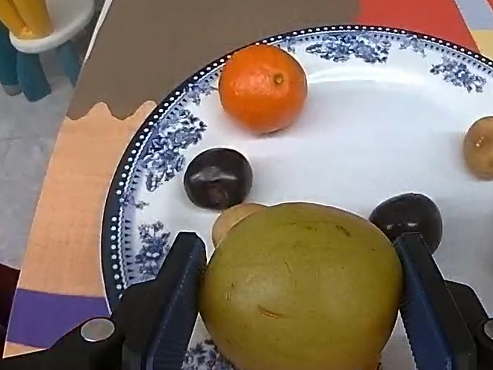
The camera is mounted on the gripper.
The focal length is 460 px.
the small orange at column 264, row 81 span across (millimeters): 39
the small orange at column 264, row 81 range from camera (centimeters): 19.5
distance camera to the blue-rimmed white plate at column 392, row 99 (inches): 9.0
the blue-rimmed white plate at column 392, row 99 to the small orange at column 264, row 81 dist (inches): 2.8
